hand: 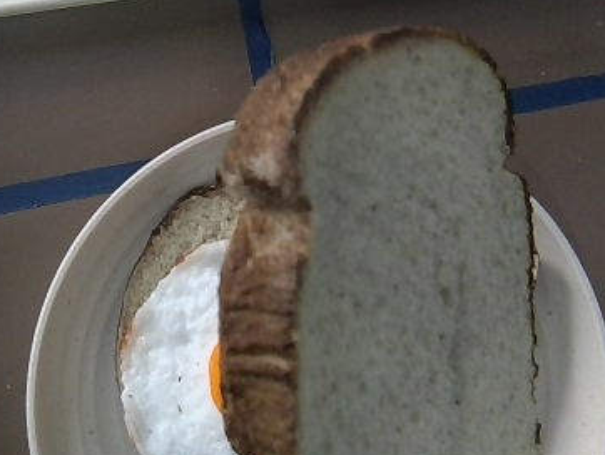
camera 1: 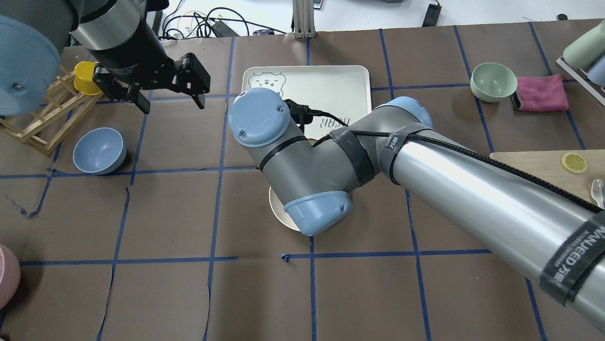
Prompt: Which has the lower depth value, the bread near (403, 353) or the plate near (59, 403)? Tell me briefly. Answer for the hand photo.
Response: The bread is in front.

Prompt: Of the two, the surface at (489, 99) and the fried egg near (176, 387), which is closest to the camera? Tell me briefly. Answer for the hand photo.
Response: Going with the surface at (489, 99).

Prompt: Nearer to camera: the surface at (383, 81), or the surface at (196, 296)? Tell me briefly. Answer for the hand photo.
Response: Should be the surface at (383, 81).

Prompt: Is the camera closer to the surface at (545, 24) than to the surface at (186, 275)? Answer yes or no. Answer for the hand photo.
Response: No.

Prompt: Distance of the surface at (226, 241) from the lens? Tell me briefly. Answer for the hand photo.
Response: Depth: 26.4 centimeters.

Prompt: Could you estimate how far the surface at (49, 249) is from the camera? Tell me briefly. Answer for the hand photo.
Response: Somewhere near 27.9 centimeters.

